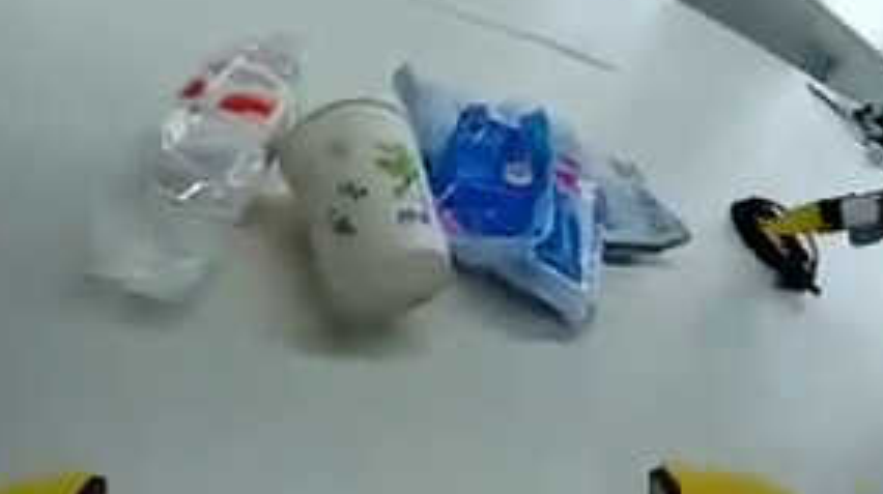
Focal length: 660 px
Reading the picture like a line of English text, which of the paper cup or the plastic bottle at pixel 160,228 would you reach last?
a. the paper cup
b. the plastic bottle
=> a. the paper cup
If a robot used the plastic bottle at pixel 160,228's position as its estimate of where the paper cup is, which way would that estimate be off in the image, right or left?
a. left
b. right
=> a. left
